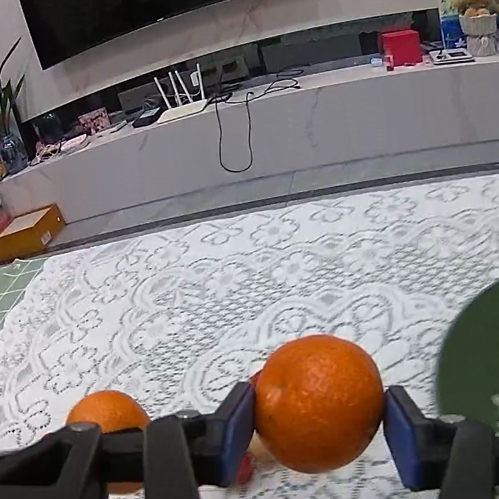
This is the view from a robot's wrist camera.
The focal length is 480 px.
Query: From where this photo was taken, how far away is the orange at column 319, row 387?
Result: roughly 129 mm
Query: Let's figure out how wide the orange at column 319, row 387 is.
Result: roughly 36 mm
